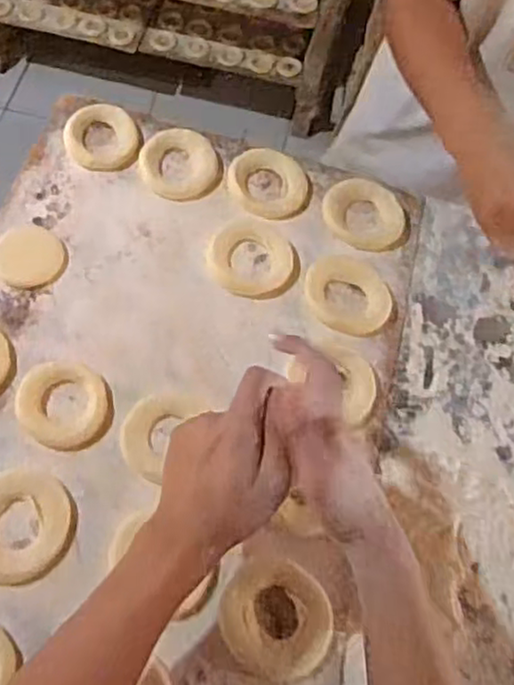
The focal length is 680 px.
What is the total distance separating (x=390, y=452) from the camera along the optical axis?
650 mm

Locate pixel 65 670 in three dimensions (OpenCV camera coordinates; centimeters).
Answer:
(-11.9, 19.8, 43.0)

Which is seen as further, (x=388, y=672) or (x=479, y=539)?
(x=479, y=539)

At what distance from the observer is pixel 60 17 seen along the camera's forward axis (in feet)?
5.458

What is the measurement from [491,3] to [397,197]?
0.706 ft

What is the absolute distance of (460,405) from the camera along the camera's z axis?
0.684m

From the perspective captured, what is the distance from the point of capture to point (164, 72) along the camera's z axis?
6.292 ft

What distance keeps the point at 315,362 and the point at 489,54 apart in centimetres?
43.6

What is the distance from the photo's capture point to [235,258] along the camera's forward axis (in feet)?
2.271

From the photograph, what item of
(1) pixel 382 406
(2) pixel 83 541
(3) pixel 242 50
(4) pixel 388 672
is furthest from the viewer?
(3) pixel 242 50

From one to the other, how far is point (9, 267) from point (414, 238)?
426 mm

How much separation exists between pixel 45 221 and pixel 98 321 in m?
0.125

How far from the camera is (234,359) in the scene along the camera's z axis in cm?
65.8

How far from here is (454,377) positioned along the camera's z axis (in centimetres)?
69.4

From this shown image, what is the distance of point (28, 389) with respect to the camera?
0.602 metres

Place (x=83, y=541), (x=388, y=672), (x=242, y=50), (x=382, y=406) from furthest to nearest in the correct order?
(x=242, y=50) → (x=382, y=406) → (x=83, y=541) → (x=388, y=672)

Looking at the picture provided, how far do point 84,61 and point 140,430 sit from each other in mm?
1658

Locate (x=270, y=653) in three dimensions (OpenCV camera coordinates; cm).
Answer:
(0.8, 23.8, 56.4)

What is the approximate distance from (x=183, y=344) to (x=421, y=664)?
33.0cm

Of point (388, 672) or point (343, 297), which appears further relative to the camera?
point (343, 297)

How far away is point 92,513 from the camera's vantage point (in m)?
0.586

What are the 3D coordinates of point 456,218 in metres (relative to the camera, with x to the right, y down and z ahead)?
(0.217, -0.139, 0.762)
